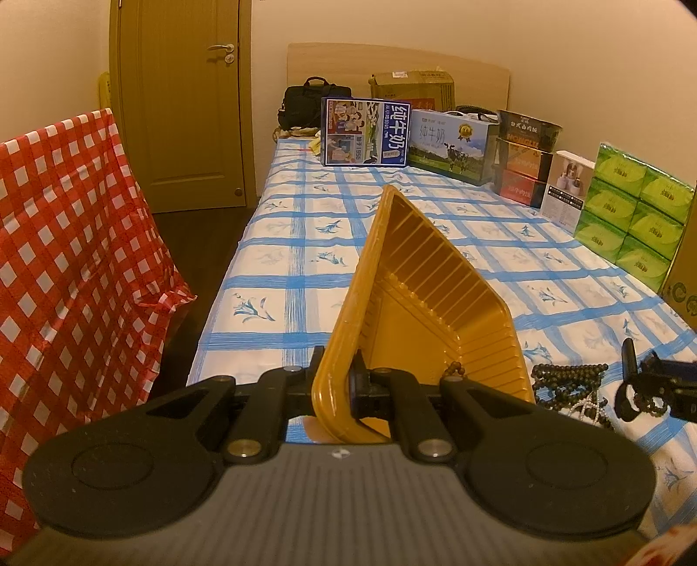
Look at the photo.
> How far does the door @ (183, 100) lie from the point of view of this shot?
154.8 cm
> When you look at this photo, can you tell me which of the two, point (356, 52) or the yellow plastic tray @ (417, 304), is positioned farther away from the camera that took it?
point (356, 52)
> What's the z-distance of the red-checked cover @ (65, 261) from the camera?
39.5 cm
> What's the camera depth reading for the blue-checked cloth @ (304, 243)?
53.4 cm
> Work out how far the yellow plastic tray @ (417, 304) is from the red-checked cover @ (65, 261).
54.4 cm
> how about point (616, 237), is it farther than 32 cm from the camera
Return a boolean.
true
